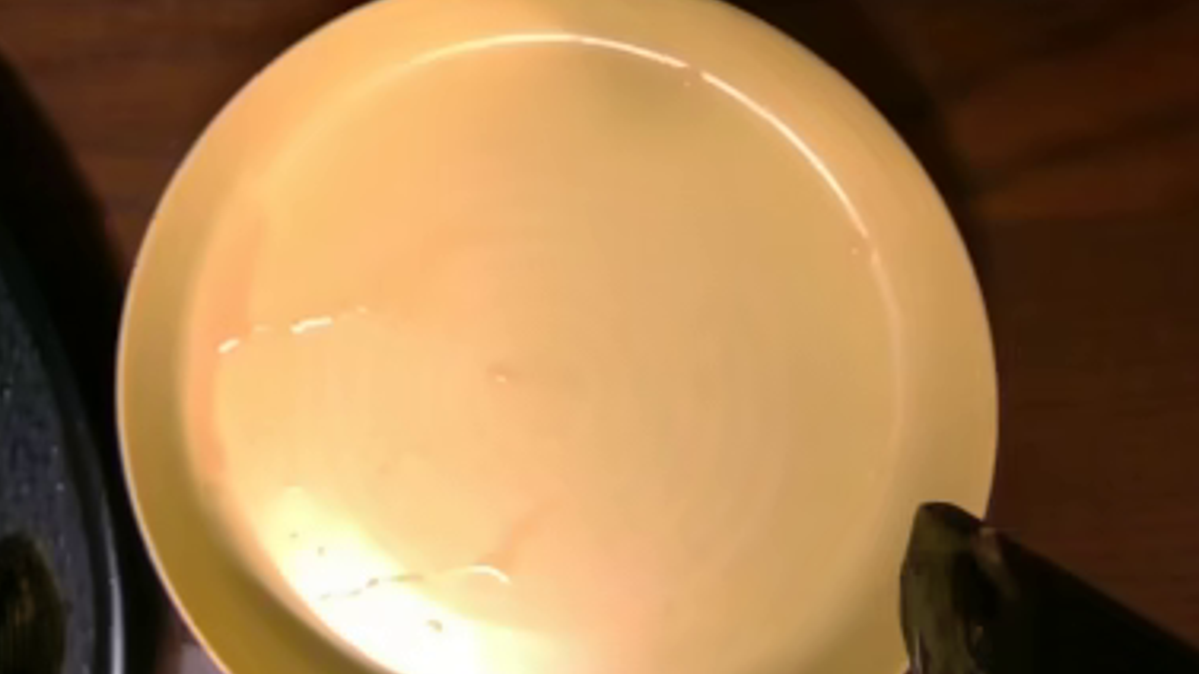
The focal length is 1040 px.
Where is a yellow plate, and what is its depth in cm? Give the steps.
Location: (554, 360)
Endpoints: (119, 386), (993, 386)
Apparent size = 993 - 119 = 874 px
Real size ≈ 18.8 cm
Distance from the camera = focal length × real size / apparent size = 1040 × 18.8 / 874 = 22.4 cm
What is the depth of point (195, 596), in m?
0.239
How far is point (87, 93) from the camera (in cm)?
25.8
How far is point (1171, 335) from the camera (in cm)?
22.8
